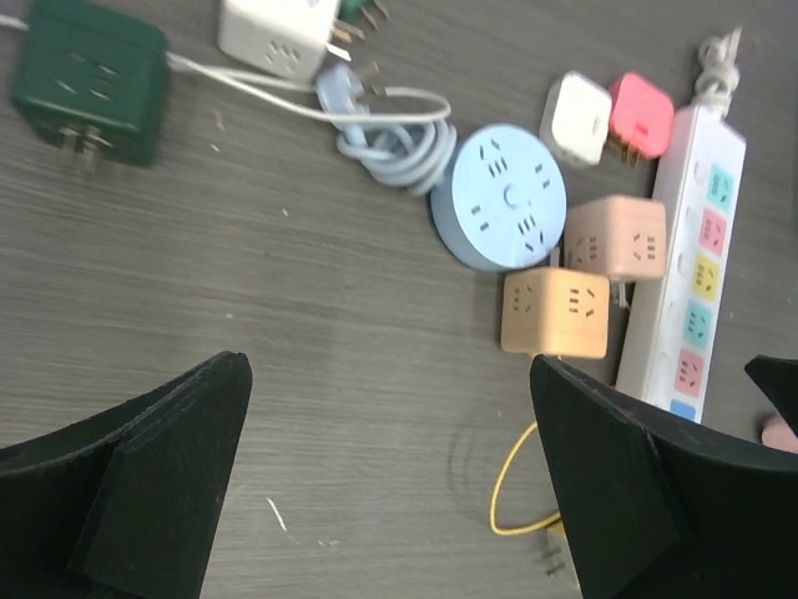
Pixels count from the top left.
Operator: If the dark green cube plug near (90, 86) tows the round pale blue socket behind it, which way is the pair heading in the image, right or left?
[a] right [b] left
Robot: [b] left
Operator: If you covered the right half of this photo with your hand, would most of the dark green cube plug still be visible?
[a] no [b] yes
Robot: [b] yes
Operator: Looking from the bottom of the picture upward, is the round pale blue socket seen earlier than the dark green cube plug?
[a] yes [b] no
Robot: [a] yes
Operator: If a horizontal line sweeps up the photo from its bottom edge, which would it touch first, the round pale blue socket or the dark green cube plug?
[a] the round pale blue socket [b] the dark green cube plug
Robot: [a] the round pale blue socket
